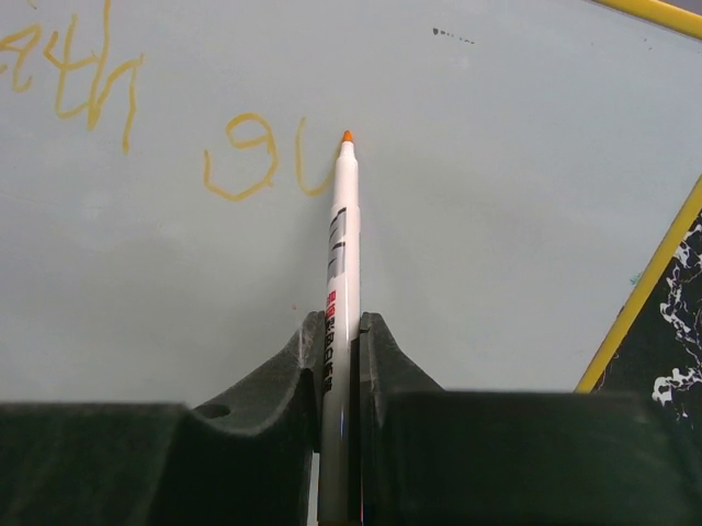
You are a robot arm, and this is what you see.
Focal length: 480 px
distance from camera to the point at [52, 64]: 182 millimeters.
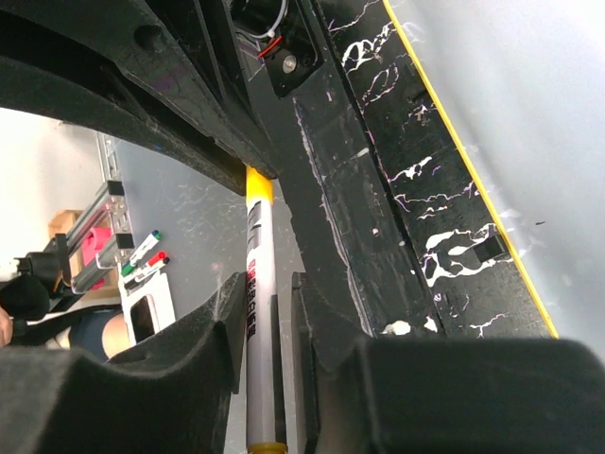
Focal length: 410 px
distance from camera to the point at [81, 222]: 854 millimeters.
